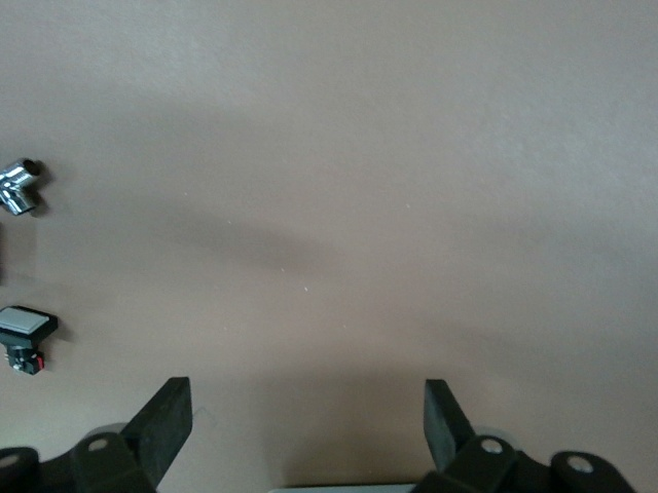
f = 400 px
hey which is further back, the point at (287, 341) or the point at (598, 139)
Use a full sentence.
Of the two, the point at (287, 341) and the point at (598, 139), the farther is the point at (287, 341).
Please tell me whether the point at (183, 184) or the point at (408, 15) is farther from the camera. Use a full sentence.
Between the point at (183, 184) and the point at (408, 15), the one lying at greater depth is the point at (183, 184).
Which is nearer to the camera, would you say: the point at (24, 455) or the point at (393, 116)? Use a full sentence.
Of the two, the point at (24, 455) and the point at (393, 116), the one nearest the camera is the point at (24, 455).
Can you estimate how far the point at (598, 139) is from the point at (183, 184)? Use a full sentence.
The point at (183, 184) and the point at (598, 139) sit about 319 millimeters from each other.
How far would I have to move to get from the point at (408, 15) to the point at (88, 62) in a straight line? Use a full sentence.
The distance from the point at (408, 15) to the point at (88, 62) is 243 millimeters.
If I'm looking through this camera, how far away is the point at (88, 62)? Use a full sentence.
The camera is separated from the point at (88, 62) by 305 millimeters.
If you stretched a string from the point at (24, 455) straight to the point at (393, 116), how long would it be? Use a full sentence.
distance from the point at (24, 455) to the point at (393, 116) is roughly 276 millimeters
